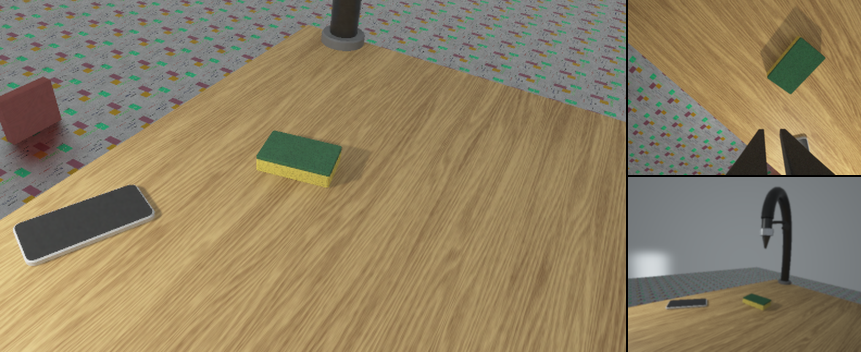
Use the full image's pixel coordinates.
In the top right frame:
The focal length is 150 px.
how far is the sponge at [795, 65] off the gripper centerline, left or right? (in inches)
Roughly 2.7 in to the right.
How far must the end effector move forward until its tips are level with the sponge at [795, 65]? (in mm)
The sponge at [795, 65] is 214 mm ahead.
